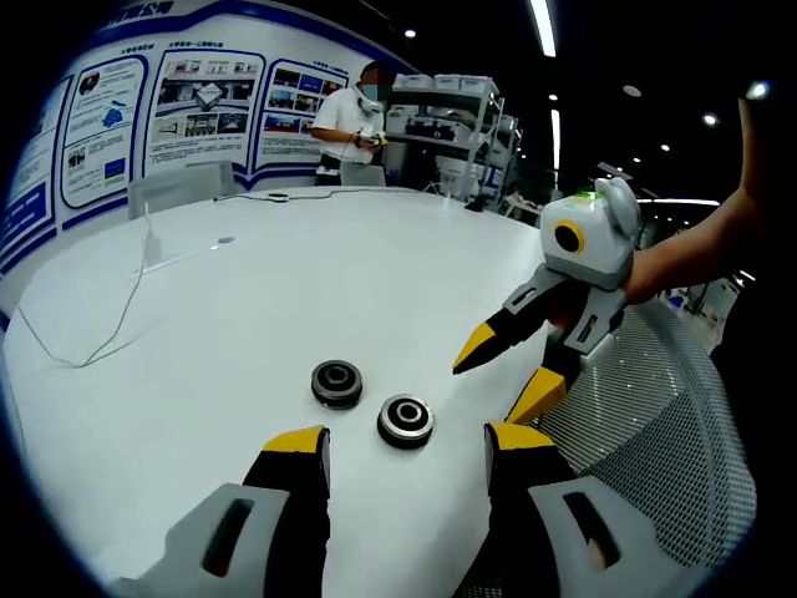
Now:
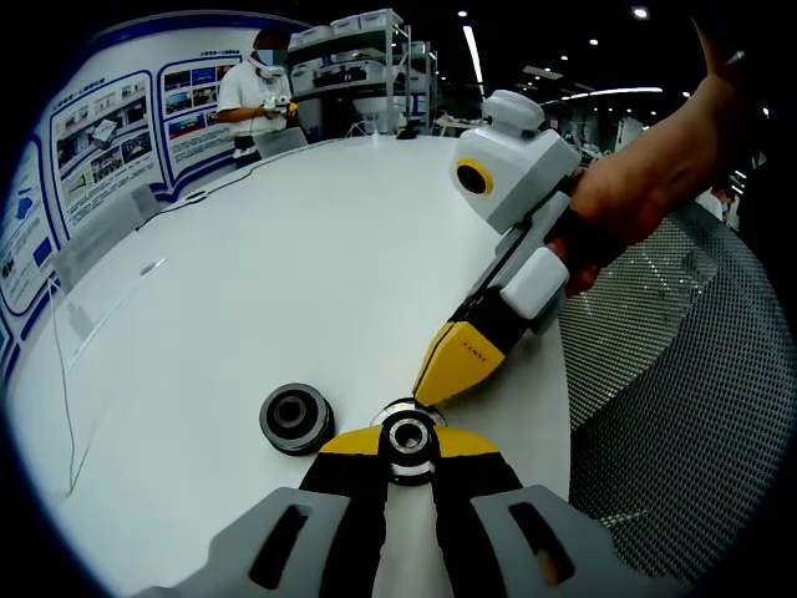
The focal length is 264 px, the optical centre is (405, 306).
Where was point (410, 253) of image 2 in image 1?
[446, 309]
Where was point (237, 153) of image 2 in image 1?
[320, 170]
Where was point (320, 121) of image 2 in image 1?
[401, 167]
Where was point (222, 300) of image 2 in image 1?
[295, 292]
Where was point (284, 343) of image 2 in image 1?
[339, 337]
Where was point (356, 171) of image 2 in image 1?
[423, 229]
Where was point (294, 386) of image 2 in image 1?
[343, 362]
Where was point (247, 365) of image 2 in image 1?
[306, 341]
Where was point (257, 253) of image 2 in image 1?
[329, 268]
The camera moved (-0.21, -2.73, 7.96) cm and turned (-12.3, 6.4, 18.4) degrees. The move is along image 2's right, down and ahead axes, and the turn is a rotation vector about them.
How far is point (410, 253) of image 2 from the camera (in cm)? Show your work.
Match in image 1: (446, 309)
Lens distortion: small
Corrected for the turn = (446, 309) rotated by (12.3, -6.4, -18.4) degrees = (407, 244)
Parallax in y = 244 - 253 = -9 px, too small to triangulate
Depth: about 28.1 cm
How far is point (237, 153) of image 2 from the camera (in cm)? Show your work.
Match in image 1: (320, 170)
Lens distortion: too large to triangulate
Depth: about 109.9 cm
